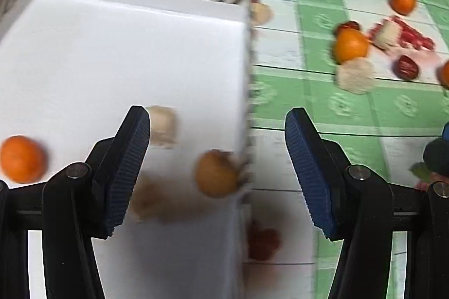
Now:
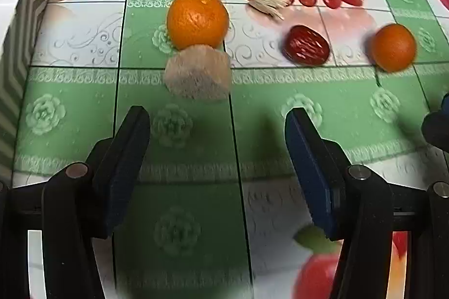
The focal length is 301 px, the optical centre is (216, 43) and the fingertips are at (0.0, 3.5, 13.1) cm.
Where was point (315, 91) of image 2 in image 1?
[411, 94]
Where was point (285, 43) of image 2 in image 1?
[395, 66]
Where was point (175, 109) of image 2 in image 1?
[340, 95]
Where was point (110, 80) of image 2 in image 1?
[301, 77]
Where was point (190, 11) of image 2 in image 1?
[352, 38]
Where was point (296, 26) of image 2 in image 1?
[402, 55]
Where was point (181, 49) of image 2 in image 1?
[345, 61]
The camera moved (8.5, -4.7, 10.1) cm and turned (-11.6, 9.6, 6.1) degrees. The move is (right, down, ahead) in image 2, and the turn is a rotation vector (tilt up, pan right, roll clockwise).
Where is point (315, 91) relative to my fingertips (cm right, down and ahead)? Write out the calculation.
Match in image 1: (411, 94)
Lens distortion: too large to triangulate
Depth ≈ 16.1 cm
Right of the camera ≈ 5.6 cm
Down from the camera ≈ 2.7 cm
Offset = (right, down, depth) - fingertips = (5.6, 2.7, 16.1) - (0.0, 3.5, 13.1) = (5.6, -0.8, 3.0) cm
Between the fingers? no
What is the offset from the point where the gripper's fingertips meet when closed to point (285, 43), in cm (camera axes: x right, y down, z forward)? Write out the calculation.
Match in image 1: (395, 66)
Lens distortion: significant, but it mostly cancels in the depth
Corrected for the turn = (395, 66) rotated by (11.6, -9.6, -6.1) degrees = (332, -10)
Parallax in y = -10 - 43 = -53 px
Pixels from centre = -10 - 43 = -53 px
Depth = (focal length * move down - pixels from centre * move ahead) / parallax = (301 * (-4.7) - (-53) * 10.1) / (-53) = (-1414.7 - (-535.3)) / (-53) = -879.4 / (-53) = 16.6 cm
Right of the camera = (x - centre x) * depth / focal length = (285 - 216) * 16.6 / 301 = 3.8 cm
Down from the camera = (y - centre y) * depth / focal length = (43 - 43) * 16.6 / 301 = 0.0 cm
Offset = (right, down, depth) - fingertips = (3.8, 0.0, 16.6) - (0.0, 3.5, 13.1) = (3.8, -3.5, 3.5) cm
Between the fingers? no
